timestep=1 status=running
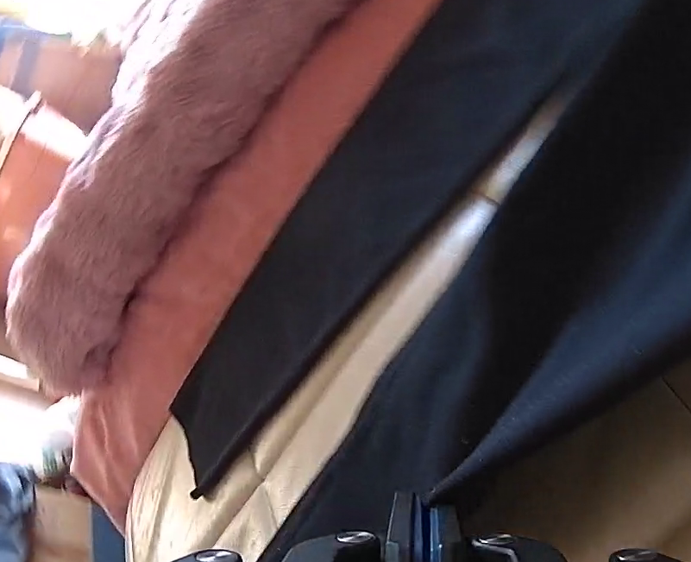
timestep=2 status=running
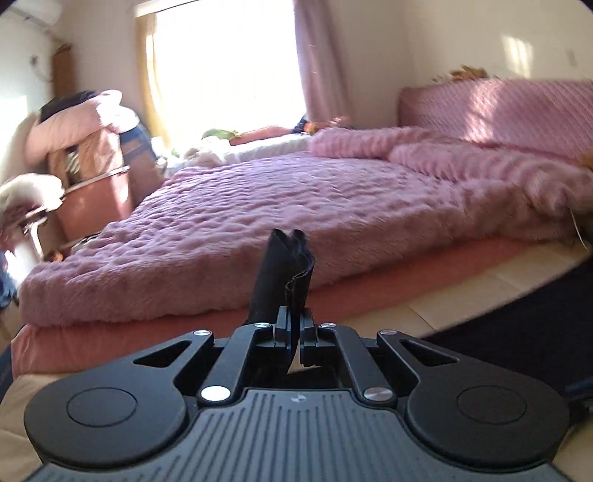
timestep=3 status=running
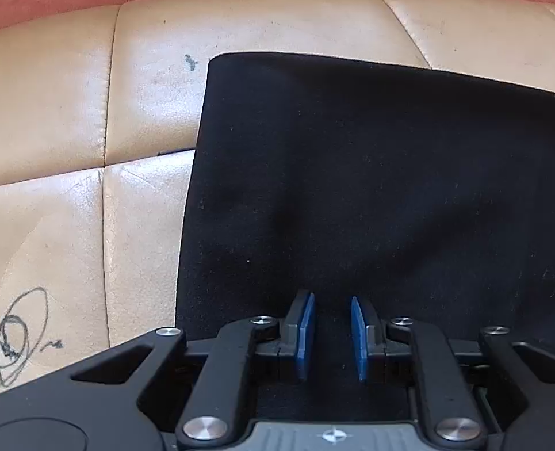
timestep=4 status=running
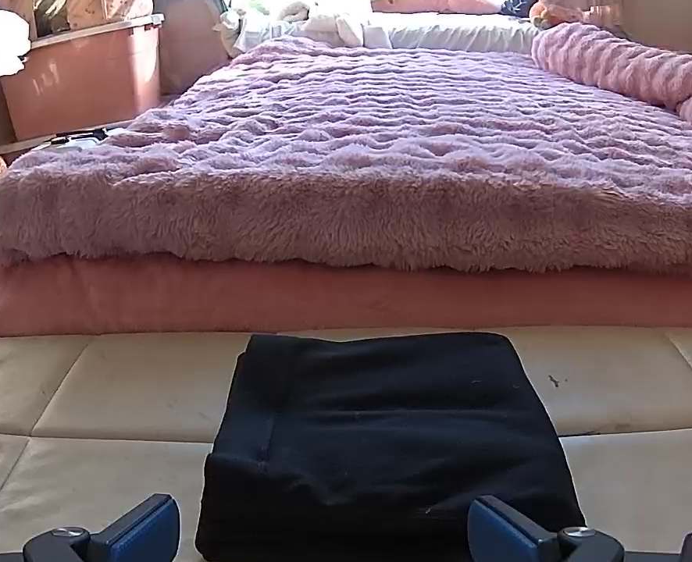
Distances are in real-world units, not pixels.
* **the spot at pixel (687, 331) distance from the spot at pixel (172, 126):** 858 mm
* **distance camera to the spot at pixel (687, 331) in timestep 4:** 516 mm
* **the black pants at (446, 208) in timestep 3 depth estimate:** 176 mm
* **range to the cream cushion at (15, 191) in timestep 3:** 193 mm
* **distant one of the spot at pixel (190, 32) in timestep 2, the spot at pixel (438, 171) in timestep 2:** The spot at pixel (190, 32) in timestep 2
